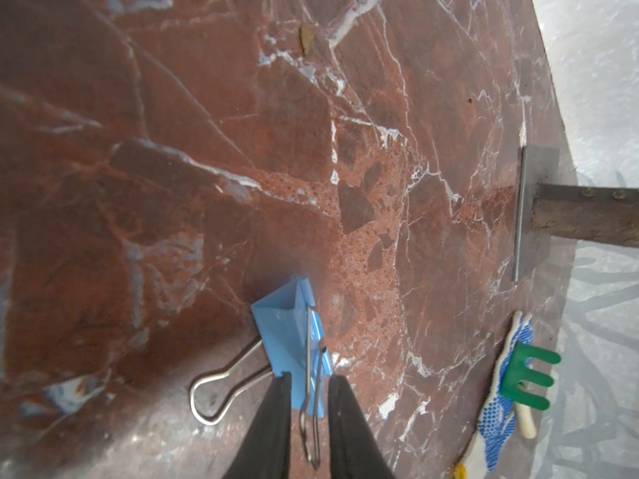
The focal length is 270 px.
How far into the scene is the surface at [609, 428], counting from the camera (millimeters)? Around 530 millimeters.
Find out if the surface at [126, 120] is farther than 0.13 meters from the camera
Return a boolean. False
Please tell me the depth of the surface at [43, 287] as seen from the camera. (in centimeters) Around 7.0 centimeters.
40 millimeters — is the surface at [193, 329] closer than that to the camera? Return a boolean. False
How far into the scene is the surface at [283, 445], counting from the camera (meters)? Around 0.071 meters.
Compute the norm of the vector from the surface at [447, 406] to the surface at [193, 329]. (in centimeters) Around 24.6 centimeters.
